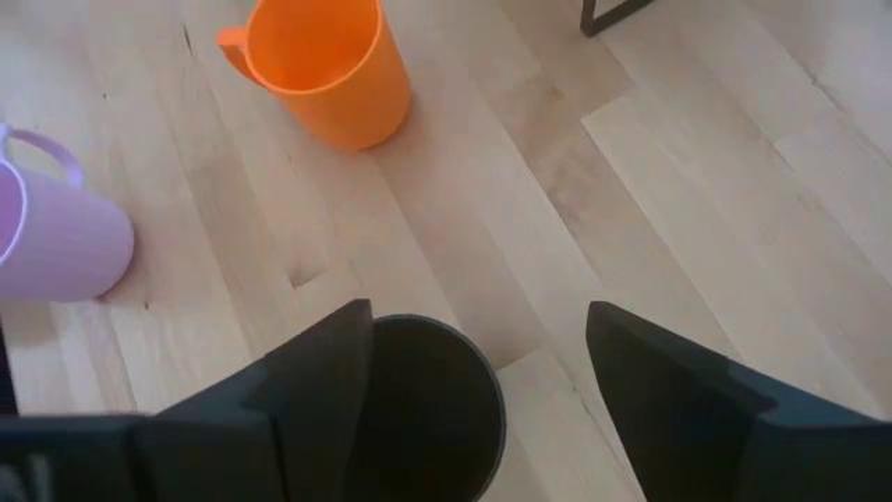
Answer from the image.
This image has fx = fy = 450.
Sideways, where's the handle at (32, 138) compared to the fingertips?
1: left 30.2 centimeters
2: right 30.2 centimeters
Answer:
1
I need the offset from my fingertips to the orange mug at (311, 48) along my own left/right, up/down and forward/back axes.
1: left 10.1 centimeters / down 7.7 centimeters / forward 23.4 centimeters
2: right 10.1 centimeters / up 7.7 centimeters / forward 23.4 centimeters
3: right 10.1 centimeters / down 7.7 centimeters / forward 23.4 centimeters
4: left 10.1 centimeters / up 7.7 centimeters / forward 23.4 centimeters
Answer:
4
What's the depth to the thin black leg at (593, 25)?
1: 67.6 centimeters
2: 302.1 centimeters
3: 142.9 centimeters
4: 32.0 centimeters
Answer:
4
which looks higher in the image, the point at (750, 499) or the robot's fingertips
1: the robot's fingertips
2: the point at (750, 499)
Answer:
1
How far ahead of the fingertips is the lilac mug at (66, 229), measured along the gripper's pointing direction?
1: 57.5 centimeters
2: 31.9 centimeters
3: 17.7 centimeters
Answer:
3
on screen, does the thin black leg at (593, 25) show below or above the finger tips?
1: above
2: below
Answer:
1
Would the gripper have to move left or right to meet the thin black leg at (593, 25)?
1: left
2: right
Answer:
2
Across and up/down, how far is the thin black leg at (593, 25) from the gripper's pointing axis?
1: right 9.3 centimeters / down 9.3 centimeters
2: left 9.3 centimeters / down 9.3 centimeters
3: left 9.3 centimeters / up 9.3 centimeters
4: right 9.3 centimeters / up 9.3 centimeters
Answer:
4
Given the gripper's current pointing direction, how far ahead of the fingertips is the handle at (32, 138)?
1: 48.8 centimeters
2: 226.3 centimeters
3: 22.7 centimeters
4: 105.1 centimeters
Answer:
3
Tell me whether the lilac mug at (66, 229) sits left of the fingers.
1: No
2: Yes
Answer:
2
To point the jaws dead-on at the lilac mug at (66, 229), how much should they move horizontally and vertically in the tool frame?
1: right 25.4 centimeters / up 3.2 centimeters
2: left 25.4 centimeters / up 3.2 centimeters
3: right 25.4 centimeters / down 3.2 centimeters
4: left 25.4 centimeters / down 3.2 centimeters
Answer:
4
